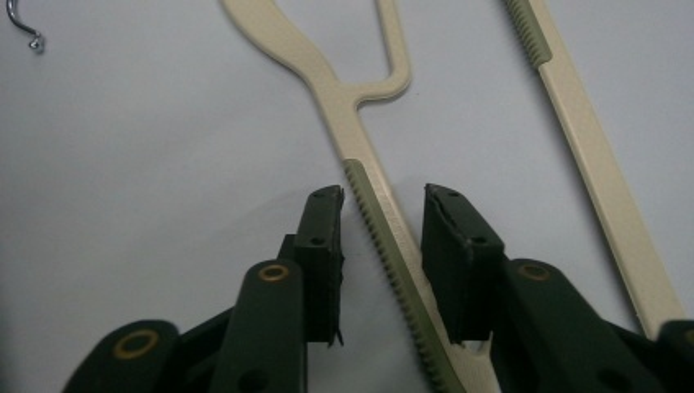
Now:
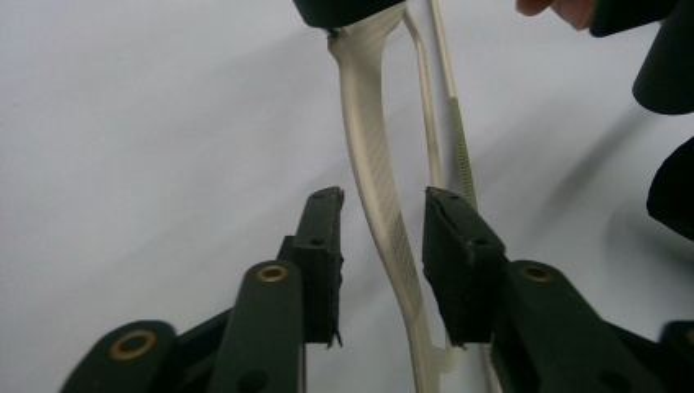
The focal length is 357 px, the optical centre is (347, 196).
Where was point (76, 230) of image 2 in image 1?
[122, 0]
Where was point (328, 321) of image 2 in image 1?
on the gripper
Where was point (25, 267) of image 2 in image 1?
[73, 32]
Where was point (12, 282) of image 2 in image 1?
[61, 44]
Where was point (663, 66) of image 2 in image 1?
out of view
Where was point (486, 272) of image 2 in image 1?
on the gripper
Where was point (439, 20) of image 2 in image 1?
out of view
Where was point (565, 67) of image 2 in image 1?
out of view
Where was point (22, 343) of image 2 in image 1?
[68, 98]
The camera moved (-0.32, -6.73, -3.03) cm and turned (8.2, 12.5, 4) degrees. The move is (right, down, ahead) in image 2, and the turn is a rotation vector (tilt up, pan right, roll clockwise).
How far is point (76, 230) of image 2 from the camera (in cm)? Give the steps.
Match in image 1: (122, 0)
Lens distortion: small
Without the rotation = (122, 0) rotated by (-8.2, -12.5, -4) degrees = (2, 54)
Parallax in y = 54 - 230 = -176 px
Pixels from centre = 54 - 196 = -142 px
Depth = (focal length * move down - pixels from centre * move ahead) / parallax = (357 * (-6.73) - (-142) * (-3.03)) / (-176) = (-2402.61 - 430.26) / (-176) = -2832.87 / (-176) = 16.1 cm
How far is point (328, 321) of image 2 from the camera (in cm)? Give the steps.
Match in image 1: it moves with the camera, so can't triangulate
Depth ~ 7.9 cm
